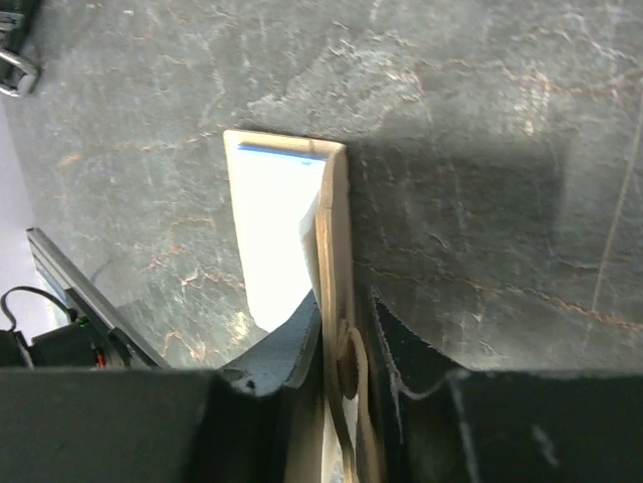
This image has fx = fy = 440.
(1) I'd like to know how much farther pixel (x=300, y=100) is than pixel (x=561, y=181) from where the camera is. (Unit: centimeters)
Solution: approximately 6.7 cm
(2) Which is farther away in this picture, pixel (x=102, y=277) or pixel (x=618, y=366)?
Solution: pixel (x=102, y=277)
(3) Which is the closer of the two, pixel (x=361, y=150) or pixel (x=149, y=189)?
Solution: pixel (x=361, y=150)
